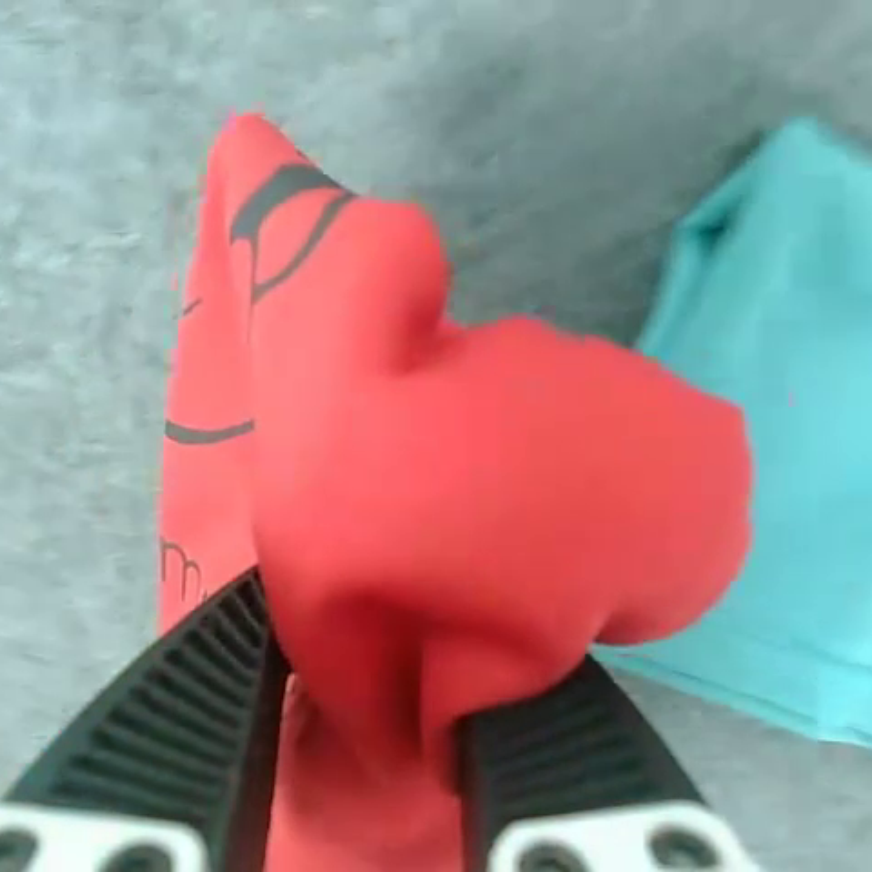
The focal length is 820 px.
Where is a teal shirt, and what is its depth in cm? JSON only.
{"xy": [847, 418], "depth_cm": 24.1}
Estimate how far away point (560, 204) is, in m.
0.270
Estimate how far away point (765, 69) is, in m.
0.269
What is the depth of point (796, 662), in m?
0.245
